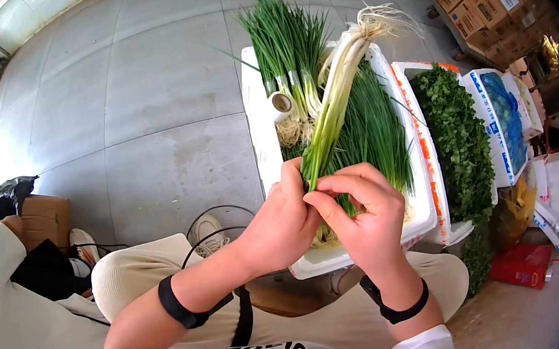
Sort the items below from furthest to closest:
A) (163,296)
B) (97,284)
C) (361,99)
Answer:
(361,99) → (97,284) → (163,296)

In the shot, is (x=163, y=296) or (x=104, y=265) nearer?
(x=163, y=296)

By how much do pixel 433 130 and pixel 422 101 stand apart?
0.128m

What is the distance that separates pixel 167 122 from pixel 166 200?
0.292 m

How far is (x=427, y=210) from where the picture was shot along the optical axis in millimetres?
543

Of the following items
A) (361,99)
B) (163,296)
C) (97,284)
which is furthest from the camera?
(361,99)

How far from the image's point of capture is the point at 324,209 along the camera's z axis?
21.6 centimetres

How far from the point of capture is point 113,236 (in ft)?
2.183

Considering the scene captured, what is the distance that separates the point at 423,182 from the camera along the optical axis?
549 millimetres

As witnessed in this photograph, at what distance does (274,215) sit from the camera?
0.237 m

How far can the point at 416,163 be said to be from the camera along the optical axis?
0.565 metres

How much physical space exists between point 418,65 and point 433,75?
0.224 ft

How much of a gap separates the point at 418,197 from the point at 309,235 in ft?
1.676

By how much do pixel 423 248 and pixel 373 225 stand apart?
3.006ft

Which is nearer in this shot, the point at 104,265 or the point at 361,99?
the point at 104,265

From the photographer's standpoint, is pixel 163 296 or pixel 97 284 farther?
pixel 97 284

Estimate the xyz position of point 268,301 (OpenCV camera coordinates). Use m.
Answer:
(-0.024, 0.366, 0.585)

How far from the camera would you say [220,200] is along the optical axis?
2.473 feet

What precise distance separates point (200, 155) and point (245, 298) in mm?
513

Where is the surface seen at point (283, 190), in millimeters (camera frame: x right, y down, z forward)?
(5, 17, 245)

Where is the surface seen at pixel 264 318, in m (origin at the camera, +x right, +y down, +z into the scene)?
(-0.025, 0.302, 0.410)

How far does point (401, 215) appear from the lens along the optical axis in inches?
8.05

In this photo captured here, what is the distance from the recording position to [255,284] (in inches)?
26.32
